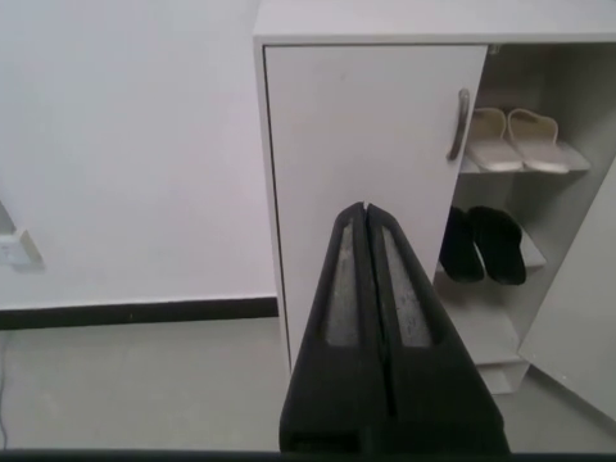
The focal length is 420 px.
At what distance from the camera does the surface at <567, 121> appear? 0.668 m or so.
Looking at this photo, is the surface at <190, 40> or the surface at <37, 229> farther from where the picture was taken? Farther: the surface at <37, 229>
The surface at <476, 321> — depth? The camera is 0.900 m from the surface at <476, 321>.
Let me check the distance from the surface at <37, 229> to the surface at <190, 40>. Estimated: 0.520 m.
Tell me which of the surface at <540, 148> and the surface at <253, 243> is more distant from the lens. The surface at <253, 243> is the farther one.
